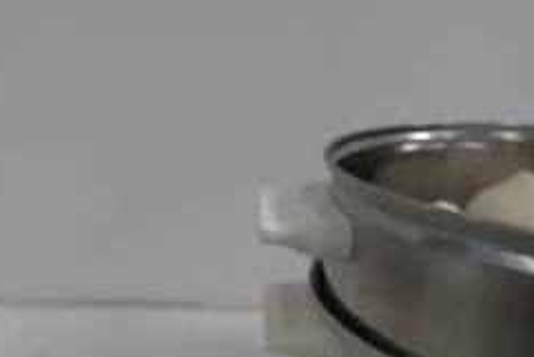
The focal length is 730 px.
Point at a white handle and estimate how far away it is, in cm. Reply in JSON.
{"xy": [302, 220], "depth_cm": 36.6}
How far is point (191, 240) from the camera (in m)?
0.72
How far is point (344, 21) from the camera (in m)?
0.66
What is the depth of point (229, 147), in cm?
69.1
